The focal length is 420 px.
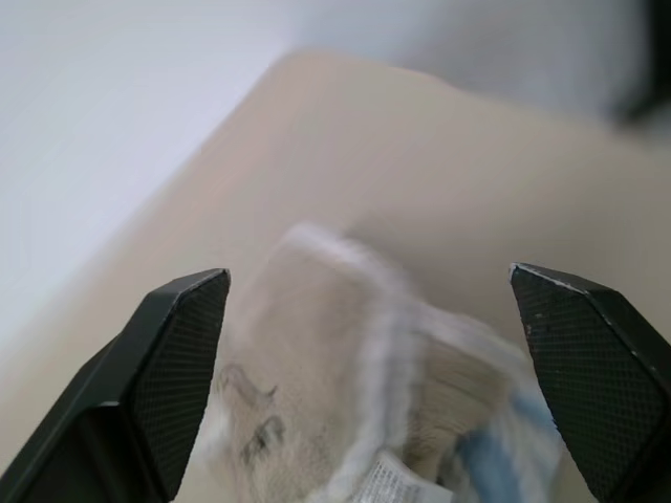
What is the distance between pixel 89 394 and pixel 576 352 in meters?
0.08

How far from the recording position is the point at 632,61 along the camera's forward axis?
0.97 meters

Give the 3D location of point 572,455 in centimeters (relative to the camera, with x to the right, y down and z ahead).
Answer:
(4.7, 3.9, 7.8)

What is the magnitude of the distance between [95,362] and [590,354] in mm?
83

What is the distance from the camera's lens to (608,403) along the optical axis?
0.07 meters

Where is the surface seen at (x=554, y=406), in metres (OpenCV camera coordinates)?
(0.046, 0.032, 0.084)

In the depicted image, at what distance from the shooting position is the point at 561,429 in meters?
0.08

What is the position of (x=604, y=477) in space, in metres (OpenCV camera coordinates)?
(0.046, 0.038, 0.068)

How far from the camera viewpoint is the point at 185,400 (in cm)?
7.3

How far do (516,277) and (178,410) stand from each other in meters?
0.08

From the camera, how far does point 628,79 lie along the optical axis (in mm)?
922

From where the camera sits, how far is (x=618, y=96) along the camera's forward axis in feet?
2.97

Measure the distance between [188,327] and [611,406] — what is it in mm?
73

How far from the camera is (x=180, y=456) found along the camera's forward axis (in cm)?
7.2

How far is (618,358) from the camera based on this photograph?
0.07 meters

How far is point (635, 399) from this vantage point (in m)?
0.06
